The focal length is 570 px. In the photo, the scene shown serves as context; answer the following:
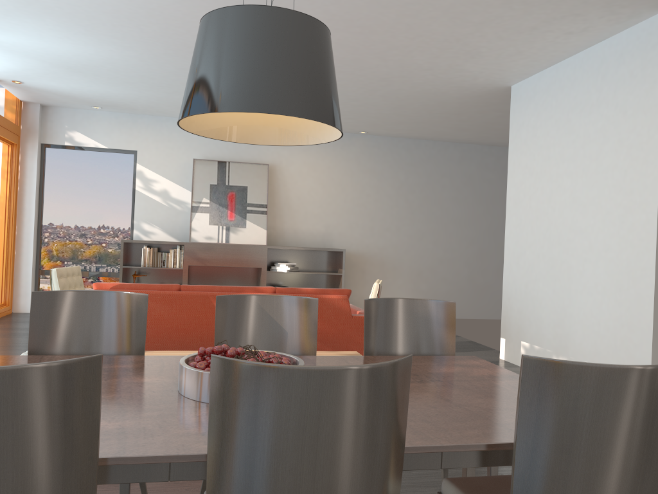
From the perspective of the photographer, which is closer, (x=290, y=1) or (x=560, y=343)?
(x=290, y=1)

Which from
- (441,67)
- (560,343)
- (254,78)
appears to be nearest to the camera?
(254,78)

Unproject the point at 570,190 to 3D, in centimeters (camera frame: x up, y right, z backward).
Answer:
(50, 231, -544)

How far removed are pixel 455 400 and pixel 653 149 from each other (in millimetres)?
3525

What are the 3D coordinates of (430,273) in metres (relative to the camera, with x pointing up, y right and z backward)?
(-0.55, 1.79, -10.10)

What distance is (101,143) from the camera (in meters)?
8.89

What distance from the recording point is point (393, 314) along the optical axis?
287 centimetres

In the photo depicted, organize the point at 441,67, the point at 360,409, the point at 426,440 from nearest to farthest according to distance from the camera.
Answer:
1. the point at 360,409
2. the point at 426,440
3. the point at 441,67

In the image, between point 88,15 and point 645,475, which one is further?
point 88,15

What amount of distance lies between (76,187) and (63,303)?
704cm

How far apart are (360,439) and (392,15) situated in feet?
13.9

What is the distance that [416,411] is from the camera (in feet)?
5.83

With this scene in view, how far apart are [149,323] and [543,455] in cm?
361

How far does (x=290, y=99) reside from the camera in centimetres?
173

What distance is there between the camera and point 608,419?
1.36 meters

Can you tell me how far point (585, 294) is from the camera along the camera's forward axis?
16.9 ft

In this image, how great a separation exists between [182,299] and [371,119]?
5117 millimetres

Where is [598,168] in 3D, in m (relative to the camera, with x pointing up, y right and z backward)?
(0.65, 2.40, -5.07)

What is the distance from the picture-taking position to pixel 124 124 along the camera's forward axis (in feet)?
29.4

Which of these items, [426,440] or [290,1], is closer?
[426,440]

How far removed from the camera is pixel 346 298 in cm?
475

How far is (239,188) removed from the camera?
916 cm

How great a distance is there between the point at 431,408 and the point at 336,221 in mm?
7951
